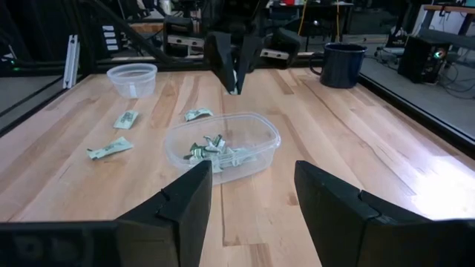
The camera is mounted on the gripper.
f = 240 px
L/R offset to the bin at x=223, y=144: left: 3.0 centimetres
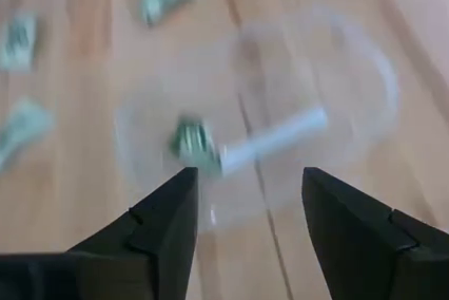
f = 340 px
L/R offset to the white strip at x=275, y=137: right: 2.0 centimetres
